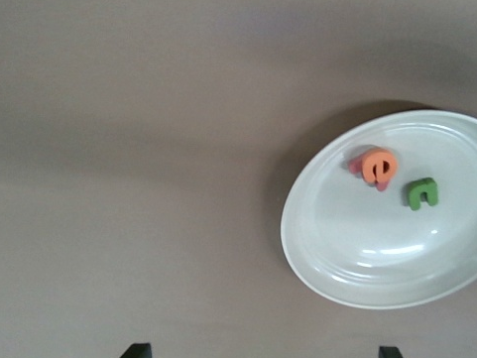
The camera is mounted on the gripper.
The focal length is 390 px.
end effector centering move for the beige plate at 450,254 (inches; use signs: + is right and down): [6, 0]
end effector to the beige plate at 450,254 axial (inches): 7
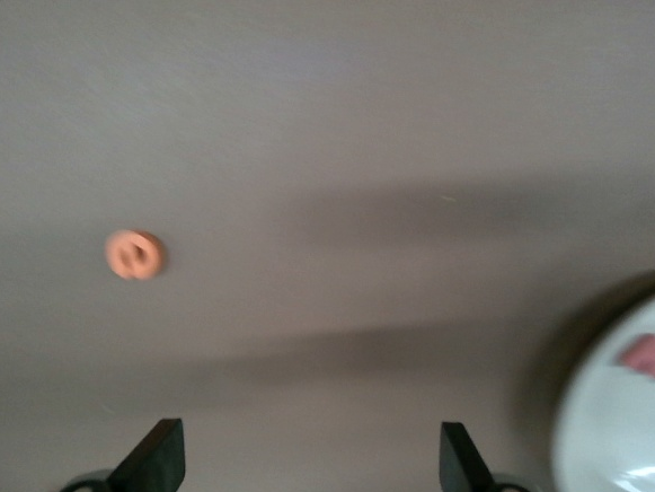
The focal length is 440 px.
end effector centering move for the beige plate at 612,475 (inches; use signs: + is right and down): [7, 3]
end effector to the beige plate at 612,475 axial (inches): 4
